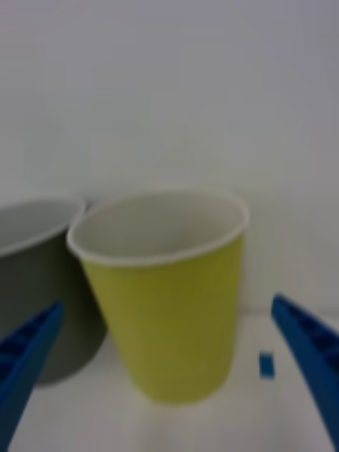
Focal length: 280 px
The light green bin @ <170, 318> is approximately 6.5 inches in width.
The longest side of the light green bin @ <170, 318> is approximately 10.7 inches.
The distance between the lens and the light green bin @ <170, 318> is 10.8 inches.
